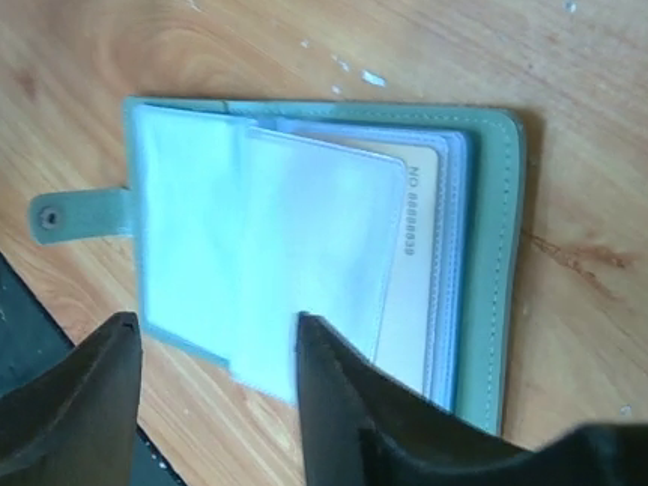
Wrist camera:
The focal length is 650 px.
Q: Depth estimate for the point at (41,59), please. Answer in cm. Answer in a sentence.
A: The estimated depth of the point at (41,59) from the camera is 29.1 centimetres.
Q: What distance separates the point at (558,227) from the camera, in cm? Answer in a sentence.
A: The point at (558,227) is at a depth of 17.2 centimetres.
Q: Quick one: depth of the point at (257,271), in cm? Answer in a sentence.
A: From the viewpoint of this photo, the point at (257,271) is 22.5 centimetres away.
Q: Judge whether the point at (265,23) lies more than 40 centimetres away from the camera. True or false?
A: false
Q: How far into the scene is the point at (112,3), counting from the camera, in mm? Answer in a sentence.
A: The distance from the camera to the point at (112,3) is 251 millimetres.
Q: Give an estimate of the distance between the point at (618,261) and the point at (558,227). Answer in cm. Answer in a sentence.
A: The distance of the point at (618,261) from the point at (558,227) is about 1.5 centimetres.
